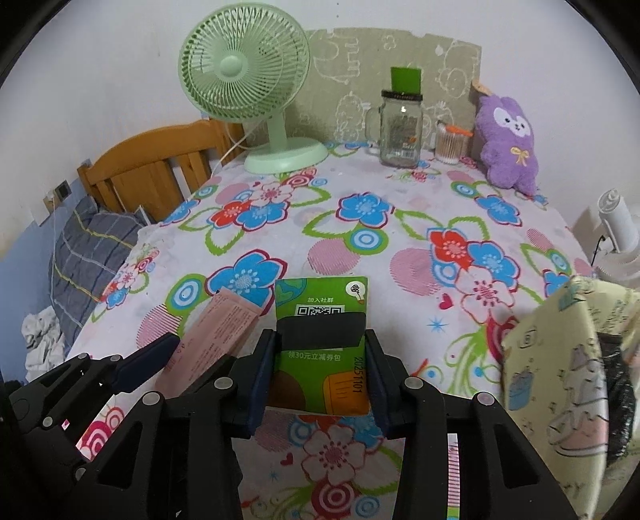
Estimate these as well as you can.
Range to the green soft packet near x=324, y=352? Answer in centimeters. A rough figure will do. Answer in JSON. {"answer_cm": 10}
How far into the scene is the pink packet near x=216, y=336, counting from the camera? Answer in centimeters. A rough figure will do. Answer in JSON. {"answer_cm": 14}
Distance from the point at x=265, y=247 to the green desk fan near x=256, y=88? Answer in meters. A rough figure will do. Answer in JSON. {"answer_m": 0.24}
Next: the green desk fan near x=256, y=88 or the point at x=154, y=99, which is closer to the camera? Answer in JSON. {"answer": "green desk fan near x=256, y=88"}
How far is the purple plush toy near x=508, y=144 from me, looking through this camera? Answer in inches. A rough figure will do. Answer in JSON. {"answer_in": 12}
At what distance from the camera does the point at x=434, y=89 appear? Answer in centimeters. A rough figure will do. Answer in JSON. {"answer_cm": 37}
